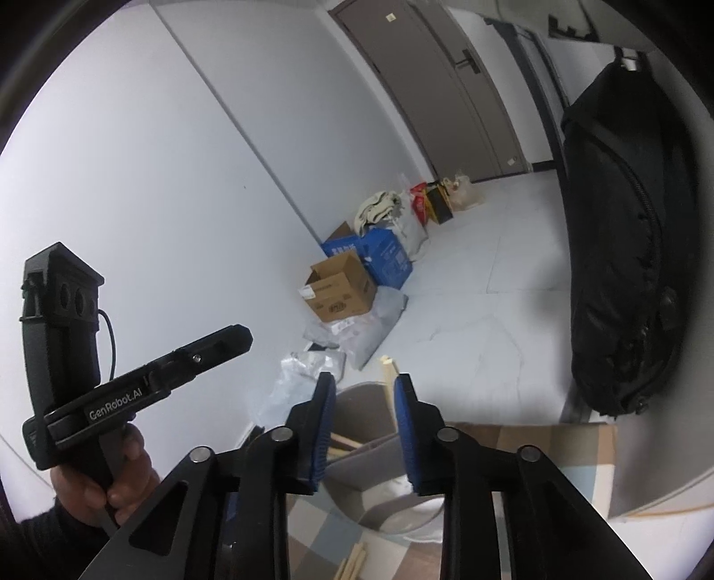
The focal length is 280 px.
Query: Let me check the distance from the spot at (145,188) to the spot at (302,125). (Unit: cm)
Result: 93.4
Query: distance from camera to the spot at (302,125) in cm?
Result: 127.6
Query: Quick one: how much further out is the spot at (247,93) than the spot at (145,188) in cm?
Result: 27.6
Query: Depth order question: does the spot at (330,155) come after the spot at (541,251) going away from the camera?
Result: Yes.
